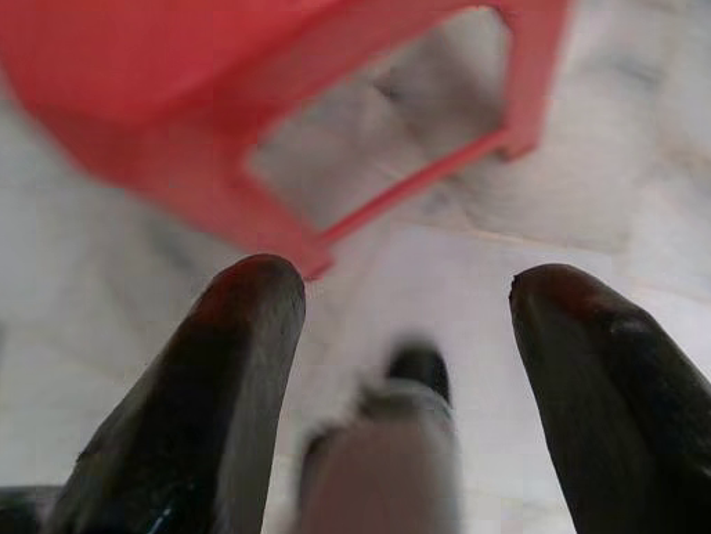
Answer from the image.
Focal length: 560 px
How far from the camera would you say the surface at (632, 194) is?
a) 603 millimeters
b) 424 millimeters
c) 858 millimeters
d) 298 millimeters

a

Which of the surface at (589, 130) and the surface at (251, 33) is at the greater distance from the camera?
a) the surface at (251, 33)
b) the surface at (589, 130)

b

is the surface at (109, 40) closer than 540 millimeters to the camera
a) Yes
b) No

a

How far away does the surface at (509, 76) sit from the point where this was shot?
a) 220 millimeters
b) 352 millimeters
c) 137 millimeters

b

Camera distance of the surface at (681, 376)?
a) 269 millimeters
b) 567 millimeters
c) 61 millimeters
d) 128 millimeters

c

